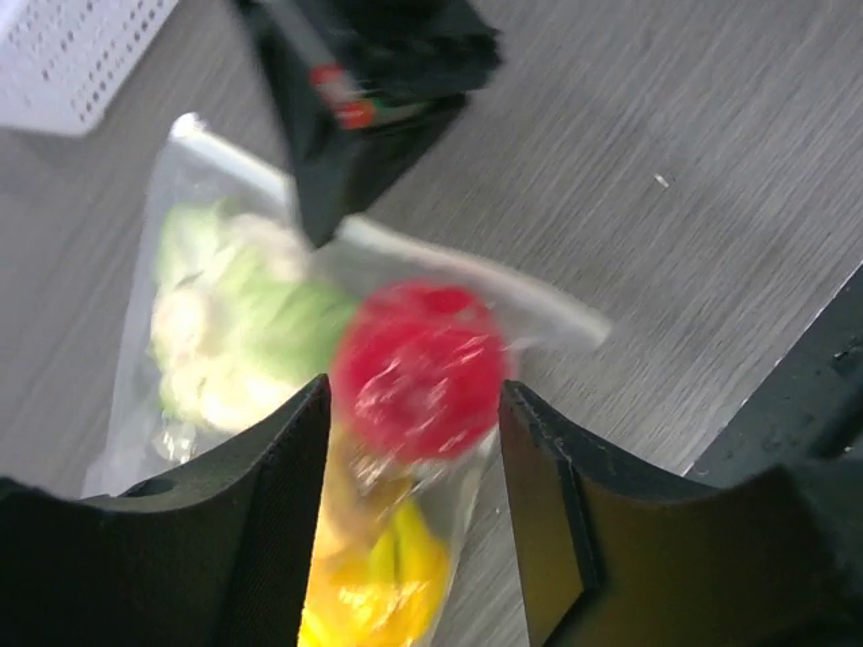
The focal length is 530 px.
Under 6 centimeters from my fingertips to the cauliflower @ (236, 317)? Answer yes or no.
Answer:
No
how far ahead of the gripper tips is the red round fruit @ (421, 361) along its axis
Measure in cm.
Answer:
2.8 centimeters
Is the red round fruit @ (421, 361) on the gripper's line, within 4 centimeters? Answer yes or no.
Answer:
Yes
